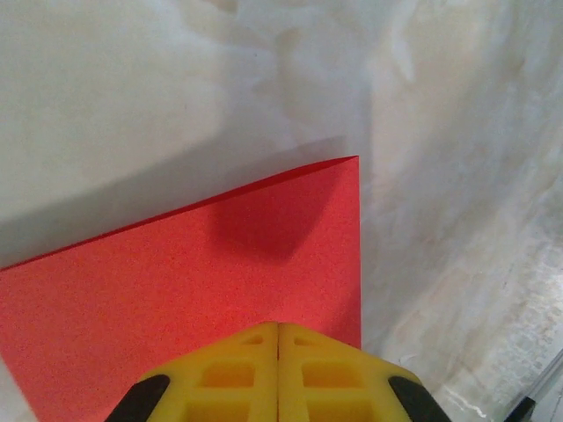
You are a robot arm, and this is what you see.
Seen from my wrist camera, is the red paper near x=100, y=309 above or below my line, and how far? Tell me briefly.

20 millimeters up in the wrist view.

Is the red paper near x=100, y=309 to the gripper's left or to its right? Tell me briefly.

Left, no doubt.

